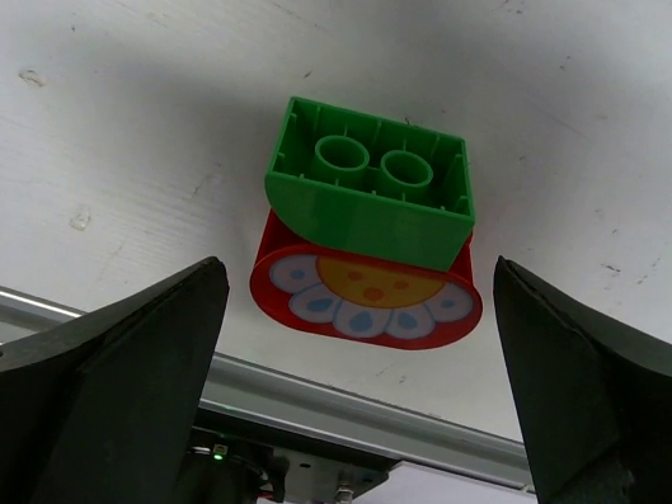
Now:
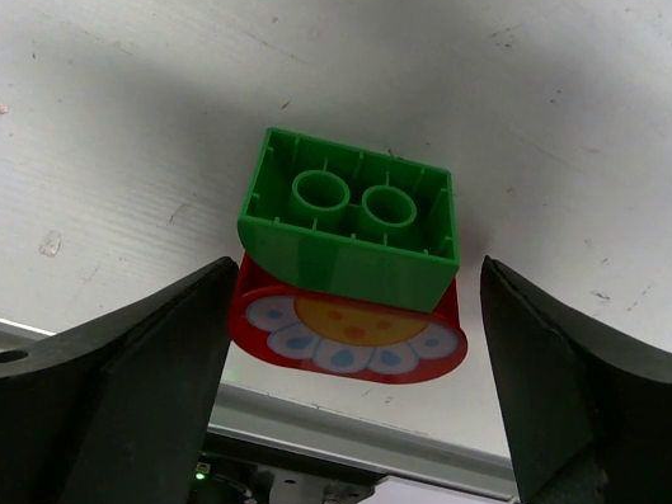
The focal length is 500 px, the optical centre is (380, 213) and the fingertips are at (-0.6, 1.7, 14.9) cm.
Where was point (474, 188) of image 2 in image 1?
[487, 156]
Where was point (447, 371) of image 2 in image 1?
[463, 335]
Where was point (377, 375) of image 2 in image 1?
[394, 340]
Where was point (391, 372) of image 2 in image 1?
[408, 337]
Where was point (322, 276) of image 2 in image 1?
[343, 232]
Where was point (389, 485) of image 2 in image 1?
[403, 471]
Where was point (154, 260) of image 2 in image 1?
[178, 234]
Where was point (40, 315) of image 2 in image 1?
[68, 291]
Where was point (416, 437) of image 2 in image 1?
[429, 421]
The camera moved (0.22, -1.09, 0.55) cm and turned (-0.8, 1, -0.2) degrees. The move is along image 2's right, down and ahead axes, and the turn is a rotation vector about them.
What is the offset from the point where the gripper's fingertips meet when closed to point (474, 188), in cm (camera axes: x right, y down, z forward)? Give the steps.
Match in image 1: (487, 156)
Lens distortion: small
With the camera's turn undone = (487, 156) rotated by (0.8, -1, 0.2) degrees = (478, 149)
Parallax in y = 149 − 188 = -39 px
Pixels from centre = 149 − 213 = -64 px
Depth = (focal length × move down − pixels from centre × move ahead) / parallax = (500 × (-1.09) − (-64) × 0.55) / (-39) = (-545 − (-35.2)) / (-39) = -509.8 / (-39) = 13.1 cm
Right of the camera = (x − centre x) × depth / focal length = (474 − 380) × 13.1 / 500 = 2.5 cm
Down from the camera = (y − centre y) × depth / focal length = (188 − 213) × 13.1 / 500 = -0.7 cm
Offset = (right, down, depth) − fingertips = (2.5, -0.7, 13.1) − (-0.6, 1.7, 14.9) = (3.1, -2.4, -1.8) cm
Between the fingers? no
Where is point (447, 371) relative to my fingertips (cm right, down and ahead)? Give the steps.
Match in image 1: (463, 335)
Lens distortion: small
With the camera's turn undone = (463, 335) rotated by (0.8, -1, 0.2) degrees = (453, 328)
Parallax in y = 328 − 371 = -43 px
Pixels from centre = 328 − 213 = 115 px
Depth = (focal length × move down − pixels from centre × move ahead) / parallax = (500 × (-1.09) − 115 × 0.55) / (-43) = (-545 − 63.25) / (-43) = -608.25 / (-43) = 14.1 cm
Right of the camera = (x − centre x) × depth / focal length = (447 − 380) × 14.1 / 500 = 1.9 cm
Down from the camera = (y − centre y) × depth / focal length = (371 − 213) × 14.1 / 500 = 4.5 cm
Offset = (right, down, depth) − fingertips = (1.9, 4.5, 14.1) − (-0.6, 1.7, 14.9) = (2.5, 2.8, -0.8) cm
Between the fingers? maybe
